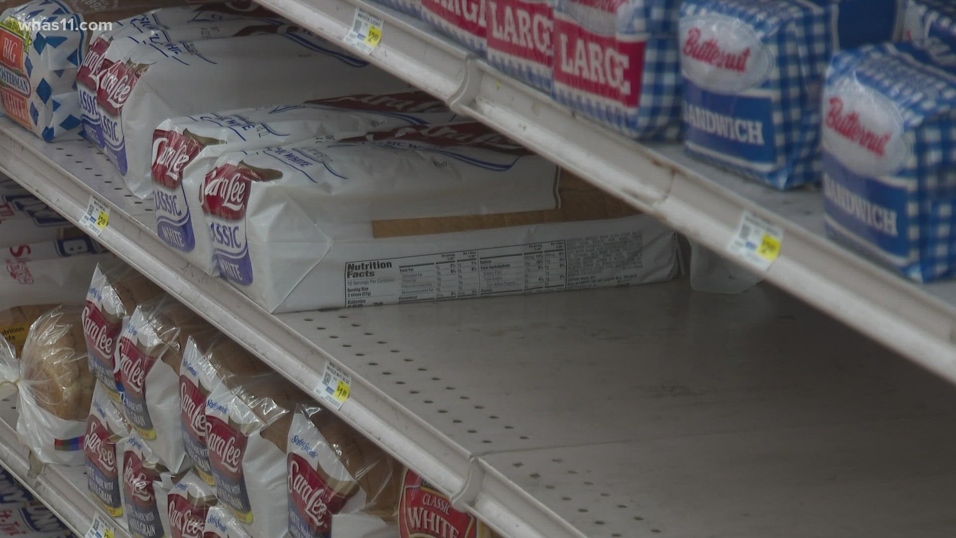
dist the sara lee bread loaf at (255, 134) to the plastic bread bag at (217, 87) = 0.15 metres
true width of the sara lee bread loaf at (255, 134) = 0.13 metres
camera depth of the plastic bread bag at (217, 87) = 1.45 metres
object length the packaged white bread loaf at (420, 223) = 0.34 metres
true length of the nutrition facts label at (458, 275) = 0.16 metres
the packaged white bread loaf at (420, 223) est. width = 0.13 metres
